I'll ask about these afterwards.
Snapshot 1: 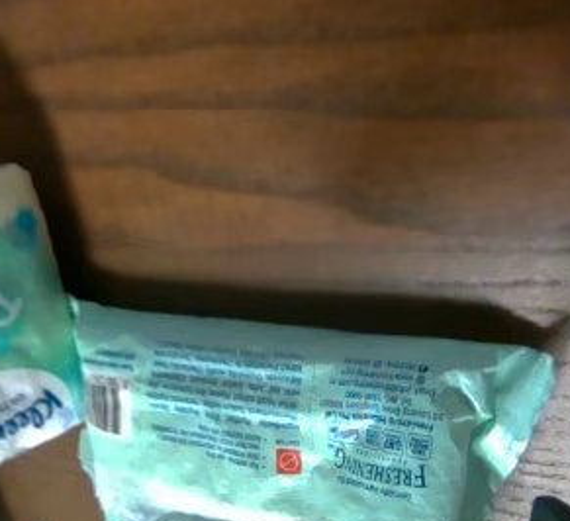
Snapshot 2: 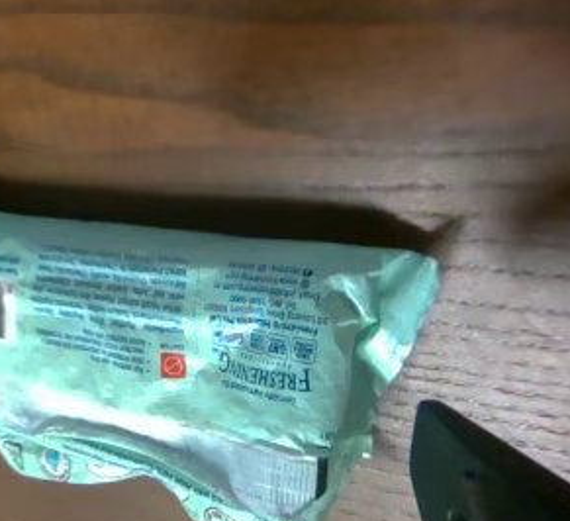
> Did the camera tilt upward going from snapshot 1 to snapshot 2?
no
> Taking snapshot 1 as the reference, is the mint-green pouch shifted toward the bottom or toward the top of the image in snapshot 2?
toward the top
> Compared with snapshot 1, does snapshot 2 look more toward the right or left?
right
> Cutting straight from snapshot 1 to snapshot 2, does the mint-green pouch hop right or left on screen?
left
